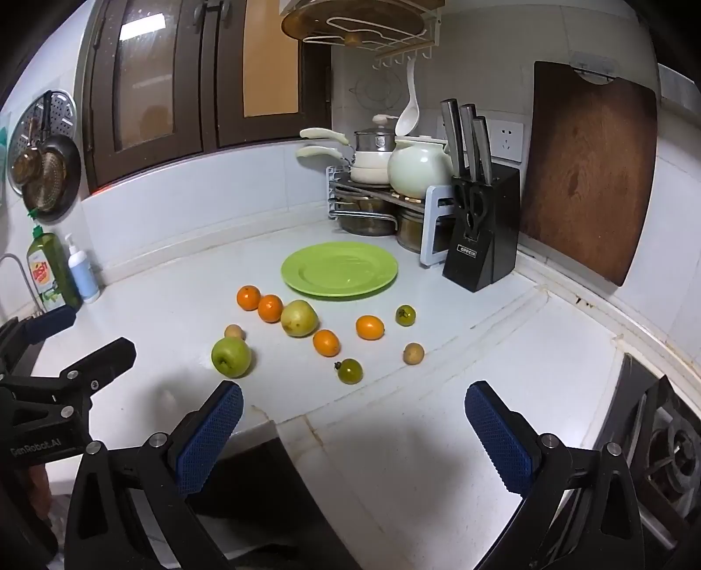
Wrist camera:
[request] How much distance separates the camera from point x=490, y=282? Measure in cm.
[reply] 48.5 cm.
[request] Find the depth of point x=359, y=506. Measure in cm.
[reply] 18.5 cm.
[request] depth of point x=286, y=452
Measure in cm.
[reply] 23.0 cm.
[request] Determine whether point x=439, y=114 is located at a distance greater than 40 cm from the camera.
[reply] Yep.
[request] From where this photo was taken, how far away is point x=479, y=370? Measure in cm.
[reply] 31.4 cm.
[request] Point x=439, y=114 is how far from point x=286, y=452? Measure in cm.
[reply] 77.9 cm.
[request] Check if point x=198, y=137 is closer to camera than point x=269, y=497.
[reply] Nope.
